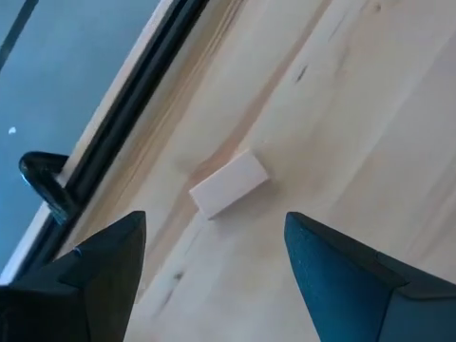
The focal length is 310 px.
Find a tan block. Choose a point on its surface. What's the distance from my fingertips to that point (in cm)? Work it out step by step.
Where the fingertips would meet: at (221, 227), depth ~ 11.0 cm
Tan block: at (230, 183), depth ~ 24.6 cm
Ahead = object depth - fingertip depth = 24.6 - 11.0 = 13.6 cm
Right of the fingertips ~ 2.0 cm
Down from the fingertips ~ -1.1 cm
Distance = sqrt(ahead**2 + right**2 + down**2) = sqrt(13.6**2 + 2.0**2 + (-1.1)**2) = 13.8 cm
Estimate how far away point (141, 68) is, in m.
0.28
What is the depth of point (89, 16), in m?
1.37
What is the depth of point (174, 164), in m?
0.28
